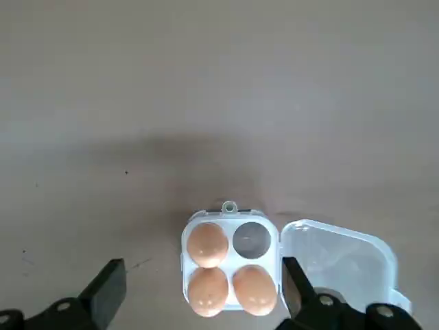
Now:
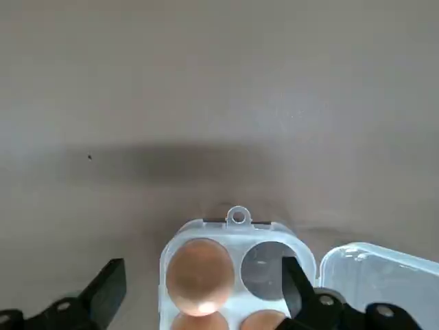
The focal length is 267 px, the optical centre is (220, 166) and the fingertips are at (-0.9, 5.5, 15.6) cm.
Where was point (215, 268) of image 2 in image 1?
[216, 240]
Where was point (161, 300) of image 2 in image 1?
[183, 261]
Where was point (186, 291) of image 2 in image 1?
[199, 255]
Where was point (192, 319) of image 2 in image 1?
[203, 272]
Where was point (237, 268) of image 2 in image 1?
[230, 240]
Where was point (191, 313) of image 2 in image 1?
[204, 267]
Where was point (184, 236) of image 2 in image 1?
[195, 221]
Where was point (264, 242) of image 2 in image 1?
[246, 222]
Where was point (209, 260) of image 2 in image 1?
[212, 236]
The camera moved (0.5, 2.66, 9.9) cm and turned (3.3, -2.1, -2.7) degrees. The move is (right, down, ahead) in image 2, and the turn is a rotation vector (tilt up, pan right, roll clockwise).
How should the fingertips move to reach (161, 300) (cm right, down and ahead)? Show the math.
Match in image 1: (183, 261)
Lens distortion: small
With the camera's turn undone = (183, 261) rotated by (-3.3, 2.1, 2.7) degrees = (187, 277)
Parallax in x = 187 - 161 = 26 px
Pixels from centre = 187 - 220 = -33 px
Depth = (focal length · move right - pixels from centre · move ahead) / parallax = (267 · 0.5 - (-33) · 9.9) / 26 = (133.5 - (-326.7)) / 26 = 460.2 / 26 = 17.7 cm
Right of the camera = (x - centre x) · depth / focal length = (161 - 220) · 17.7 / 267 = -3.9 cm
Down from the camera = (y - centre y) · depth / focal length = (300 - 166) · 17.7 / 267 = 8.9 cm
From the fingertips = (right, down, depth) - fingertips = (-3.9, 8.9, 17.7) - (-0.9, 5.5, 15.6) = (-3.0, 3.4, 2.1) cm
Between the fingers? no
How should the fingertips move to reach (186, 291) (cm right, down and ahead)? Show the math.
Match in image 1: (199, 255)
Lens distortion: small
With the camera's turn undone = (199, 255) rotated by (-3.3, 2.1, 2.7) degrees = (204, 271)
Parallax in y = 271 - 291 = -20 px
Pixels from centre = 271 - 166 = 105 px
Depth = (focal length · move down - pixels from centre · move ahead) / parallax = (267 · 2.66 - 105 · 9.9) / (-20) = (710.22 - 1039.5) / (-20) = -329.28 / (-20) = 16.5 cm
Right of the camera = (x - centre x) · depth / focal length = (186 - 220) · 16.5 / 267 = -2.1 cm
Down from the camera = (y - centre y) · depth / focal length = (291 - 166) · 16.5 / 267 = 7.7 cm
From the fingertips = (right, down, depth) - fingertips = (-2.1, 7.7, 16.5) - (-0.9, 5.5, 15.6) = (-1.2, 2.2, 0.9) cm
Between the fingers? no
